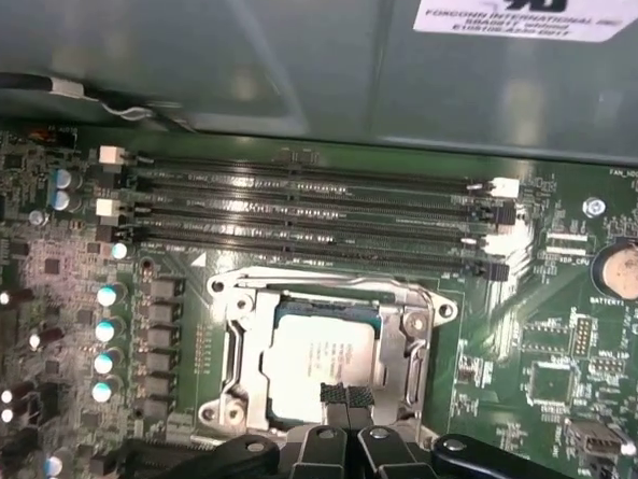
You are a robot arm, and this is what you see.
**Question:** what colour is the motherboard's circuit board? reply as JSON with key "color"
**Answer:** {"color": "green"}

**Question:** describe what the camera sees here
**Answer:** A gripper is positioned over a green motherboard in a grey metal case, with a CPU held in a metal bracket, long memory slots above it and a coin battery at the right.

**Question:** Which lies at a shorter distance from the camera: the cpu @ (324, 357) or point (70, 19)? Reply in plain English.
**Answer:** Point (70, 19), I think.

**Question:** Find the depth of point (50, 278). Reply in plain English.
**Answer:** Around 18.8 cm.

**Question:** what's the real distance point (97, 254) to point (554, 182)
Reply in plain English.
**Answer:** About 19.3 cm apart.

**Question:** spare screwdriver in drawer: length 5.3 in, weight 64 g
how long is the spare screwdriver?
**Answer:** The spare screwdriver is 5.3 in long.

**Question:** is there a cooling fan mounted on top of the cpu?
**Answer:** No, there's no fan on the CPU; its metal top is exposed.

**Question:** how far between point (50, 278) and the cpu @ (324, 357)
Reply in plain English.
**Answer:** About 12.7 cm.

